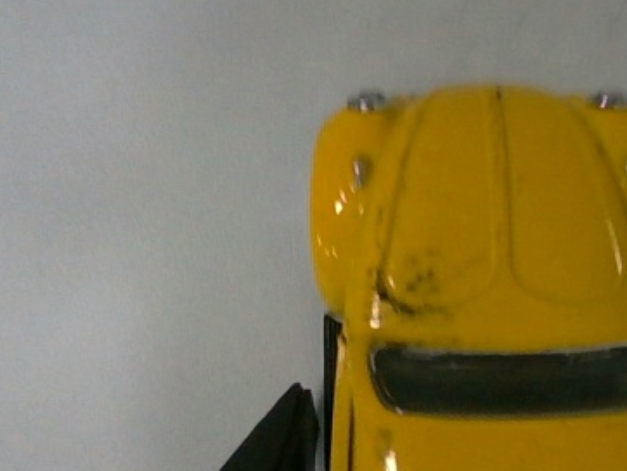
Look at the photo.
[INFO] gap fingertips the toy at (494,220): 1.2 in
